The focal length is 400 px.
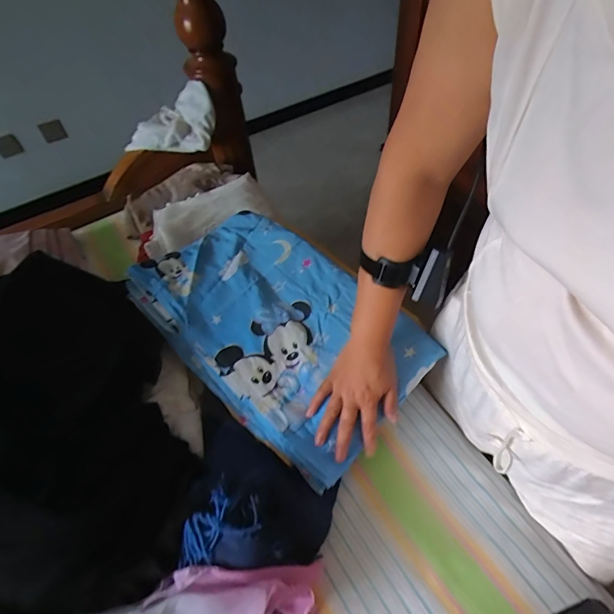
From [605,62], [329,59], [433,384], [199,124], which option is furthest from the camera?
[329,59]

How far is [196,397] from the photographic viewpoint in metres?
0.637

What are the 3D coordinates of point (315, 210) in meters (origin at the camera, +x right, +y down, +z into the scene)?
(0.043, -0.470, 1.954)

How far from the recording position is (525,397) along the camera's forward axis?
0.330 metres

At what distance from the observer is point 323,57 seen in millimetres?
1292

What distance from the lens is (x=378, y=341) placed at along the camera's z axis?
0.530 m

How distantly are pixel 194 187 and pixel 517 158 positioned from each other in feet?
2.643

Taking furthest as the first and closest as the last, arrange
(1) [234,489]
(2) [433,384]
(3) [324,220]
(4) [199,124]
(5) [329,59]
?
(3) [324,220]
(5) [329,59]
(4) [199,124]
(2) [433,384]
(1) [234,489]

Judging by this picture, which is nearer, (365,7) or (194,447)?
(194,447)

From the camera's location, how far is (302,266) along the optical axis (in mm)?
705

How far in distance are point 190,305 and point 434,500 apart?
0.474 m

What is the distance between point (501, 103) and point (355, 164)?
190.4 cm

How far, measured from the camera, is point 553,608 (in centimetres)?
47.7

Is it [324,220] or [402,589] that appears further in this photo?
[324,220]

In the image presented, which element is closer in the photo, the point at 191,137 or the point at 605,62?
the point at 605,62

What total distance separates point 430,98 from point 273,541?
49.0 cm

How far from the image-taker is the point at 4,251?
74.2 cm

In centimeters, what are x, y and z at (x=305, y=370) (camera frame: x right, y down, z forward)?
(-0.3, 9.3, 59.1)

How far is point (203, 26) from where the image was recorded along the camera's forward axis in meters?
0.880

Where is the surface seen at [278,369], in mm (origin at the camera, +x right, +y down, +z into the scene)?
(-42, 93, 594)

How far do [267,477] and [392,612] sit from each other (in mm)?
219

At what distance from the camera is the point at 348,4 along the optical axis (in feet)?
4.230
